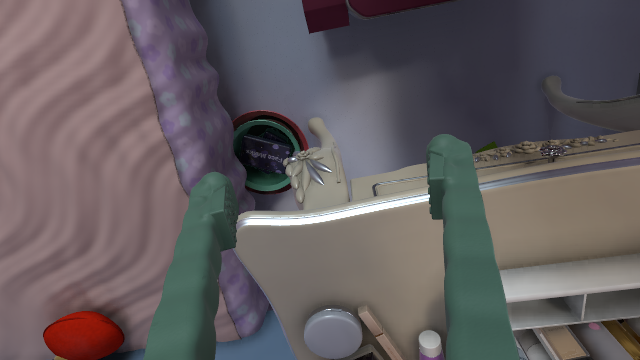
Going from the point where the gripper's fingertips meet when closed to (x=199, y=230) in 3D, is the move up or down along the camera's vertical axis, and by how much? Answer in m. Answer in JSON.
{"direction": "down", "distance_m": 0.020}

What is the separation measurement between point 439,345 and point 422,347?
21 millimetres

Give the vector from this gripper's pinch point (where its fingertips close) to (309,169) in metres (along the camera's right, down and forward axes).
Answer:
(-0.020, -0.015, 0.379)

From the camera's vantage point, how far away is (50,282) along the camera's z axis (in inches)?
35.06

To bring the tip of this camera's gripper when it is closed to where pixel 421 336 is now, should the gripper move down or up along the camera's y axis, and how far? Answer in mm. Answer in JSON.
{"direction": "down", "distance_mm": 208}

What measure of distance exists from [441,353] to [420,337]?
33 millimetres

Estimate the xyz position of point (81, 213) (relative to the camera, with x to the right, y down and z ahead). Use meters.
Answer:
(-0.535, 0.075, 0.803)

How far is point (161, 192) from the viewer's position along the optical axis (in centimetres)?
77.9

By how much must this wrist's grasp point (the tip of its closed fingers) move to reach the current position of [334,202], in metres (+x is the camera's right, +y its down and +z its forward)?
(0.015, 0.032, 0.306)

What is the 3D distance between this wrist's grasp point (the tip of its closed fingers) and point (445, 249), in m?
0.09

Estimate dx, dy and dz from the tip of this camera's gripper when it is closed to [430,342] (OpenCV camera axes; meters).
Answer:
(0.138, 0.211, 0.288)

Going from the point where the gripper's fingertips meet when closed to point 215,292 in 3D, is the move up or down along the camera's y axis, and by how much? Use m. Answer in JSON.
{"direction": "down", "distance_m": 0.036}

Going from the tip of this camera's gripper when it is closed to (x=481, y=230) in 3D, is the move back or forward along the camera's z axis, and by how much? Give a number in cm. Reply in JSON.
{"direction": "back", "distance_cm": 7.6}

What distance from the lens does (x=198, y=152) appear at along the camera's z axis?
76.1 centimetres

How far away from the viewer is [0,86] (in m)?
0.70

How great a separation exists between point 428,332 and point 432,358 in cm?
3.1

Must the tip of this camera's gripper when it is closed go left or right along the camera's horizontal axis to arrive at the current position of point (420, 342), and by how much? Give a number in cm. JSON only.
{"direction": "right", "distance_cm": 12.6}

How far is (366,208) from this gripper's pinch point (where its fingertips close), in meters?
0.25

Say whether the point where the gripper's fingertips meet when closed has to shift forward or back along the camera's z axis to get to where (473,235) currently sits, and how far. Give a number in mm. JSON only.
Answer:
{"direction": "back", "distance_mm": 77}

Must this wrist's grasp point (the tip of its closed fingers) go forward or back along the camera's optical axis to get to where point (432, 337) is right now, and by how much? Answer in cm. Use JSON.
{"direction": "forward", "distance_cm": 29.4}
